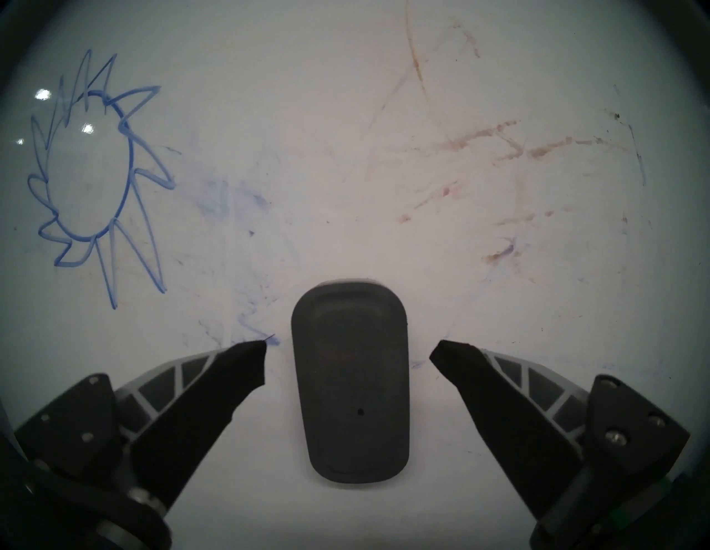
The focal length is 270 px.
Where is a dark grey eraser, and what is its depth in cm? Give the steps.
Position in the image: (349, 380)
Edges: (298, 386), (409, 377)
Apparent size = sqrt((409 - 298)^2 + (386 - 377)^2) = 111 px
Actual size: about 5.9 cm
Depth = focal length * actual size / apparent size = 270 * 5.9 / 111 = 14.4 cm
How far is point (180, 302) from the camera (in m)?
0.156
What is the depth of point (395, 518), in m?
0.183
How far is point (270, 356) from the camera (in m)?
0.161
